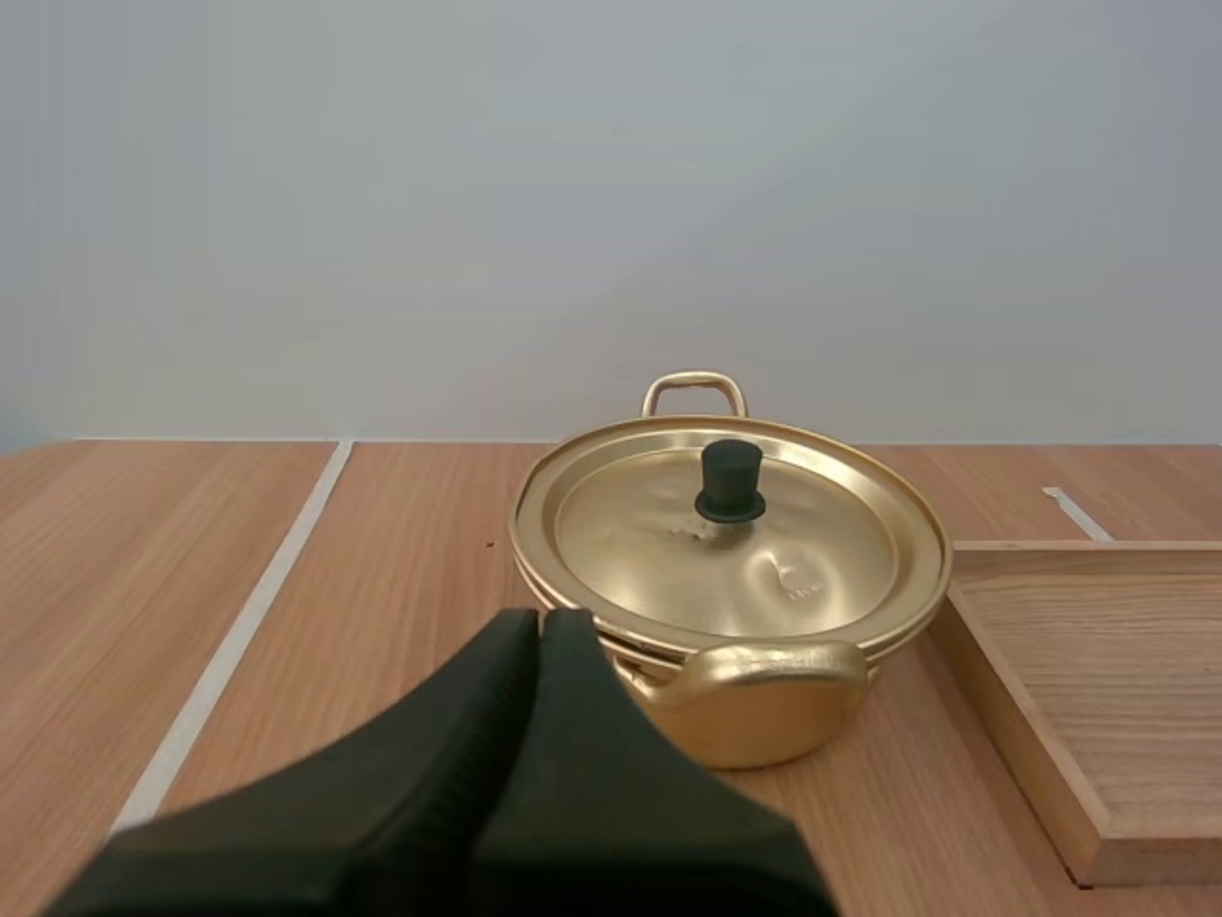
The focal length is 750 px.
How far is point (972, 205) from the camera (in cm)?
43.0
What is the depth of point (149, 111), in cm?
38.7
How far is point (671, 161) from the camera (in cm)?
41.1
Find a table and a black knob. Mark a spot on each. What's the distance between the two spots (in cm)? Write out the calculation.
Table: pixel (134, 574), depth ~ 35.8 cm
Black knob: pixel (726, 480), depth ~ 27.7 cm
Gap across the image ~ 28.1 cm
Depth gap = 35.8 - 27.7 = 8.1 cm
Straight-line distance = sqrt(gap across the image**2 + depth gap**2) = sqrt(28.1**2 + 8.1**2) = 29.2 cm
